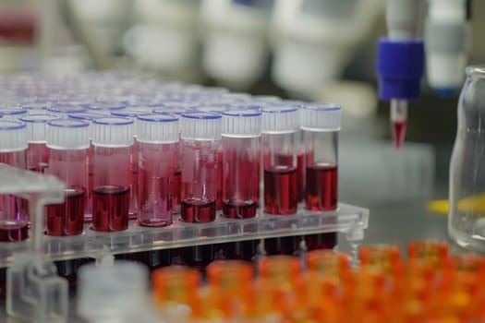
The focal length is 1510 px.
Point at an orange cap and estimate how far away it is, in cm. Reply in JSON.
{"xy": [230, 276], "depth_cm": 38.4}
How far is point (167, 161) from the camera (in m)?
0.468
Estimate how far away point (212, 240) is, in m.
0.465
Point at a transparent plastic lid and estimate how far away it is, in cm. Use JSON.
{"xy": [67, 134], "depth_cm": 45.2}
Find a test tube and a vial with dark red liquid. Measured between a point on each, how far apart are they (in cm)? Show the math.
Test tube: at (321, 164), depth ≈ 49.6 cm
Vial with dark red liquid: at (199, 178), depth ≈ 47.7 cm
Offset across the image ≈ 4.0 cm
Depth offset = 49.6 − 47.7 = 1.9 cm
Distance = √(offset across the image² + depth offset²) = √(4.0² + 1.9²) = 4.4 cm
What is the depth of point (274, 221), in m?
0.477
